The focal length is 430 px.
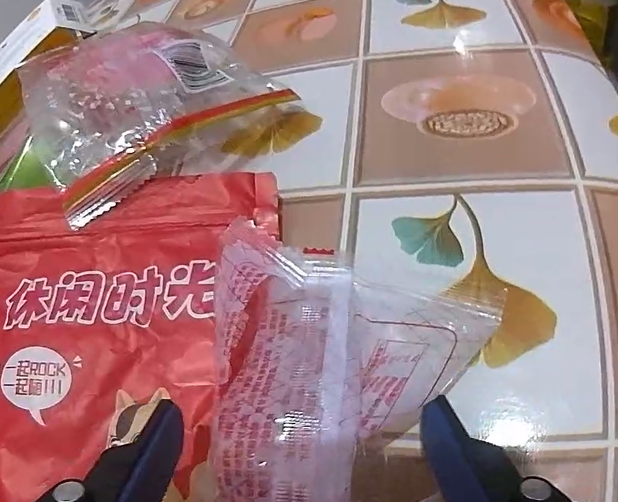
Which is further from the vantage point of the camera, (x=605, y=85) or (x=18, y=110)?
(x=18, y=110)

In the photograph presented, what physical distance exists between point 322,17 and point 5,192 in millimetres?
221

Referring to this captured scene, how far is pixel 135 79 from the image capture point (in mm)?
183

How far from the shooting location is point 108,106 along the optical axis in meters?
0.176

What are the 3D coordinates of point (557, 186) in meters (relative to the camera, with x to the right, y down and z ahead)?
(0.097, -0.028, 0.145)

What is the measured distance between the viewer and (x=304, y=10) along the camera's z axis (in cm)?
27.3

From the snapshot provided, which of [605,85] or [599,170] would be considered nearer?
[599,170]

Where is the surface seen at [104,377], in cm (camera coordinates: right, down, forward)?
(-7.5, 4.4, 13.7)

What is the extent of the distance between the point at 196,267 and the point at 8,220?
0.308 ft

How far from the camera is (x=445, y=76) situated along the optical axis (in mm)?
195

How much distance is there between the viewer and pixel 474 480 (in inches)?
2.82

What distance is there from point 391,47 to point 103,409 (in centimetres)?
22.9

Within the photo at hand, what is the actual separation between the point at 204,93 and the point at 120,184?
0.060 metres

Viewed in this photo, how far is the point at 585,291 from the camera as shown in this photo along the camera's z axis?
0.122 m

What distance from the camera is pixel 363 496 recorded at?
0.365ft

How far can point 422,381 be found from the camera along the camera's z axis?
0.399 ft

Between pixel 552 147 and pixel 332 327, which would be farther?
pixel 552 147

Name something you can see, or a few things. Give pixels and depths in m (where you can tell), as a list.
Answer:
- clear printed wrapper [323,414]
- ginkgo-patterned tablecloth [468,76]: 0.191 m
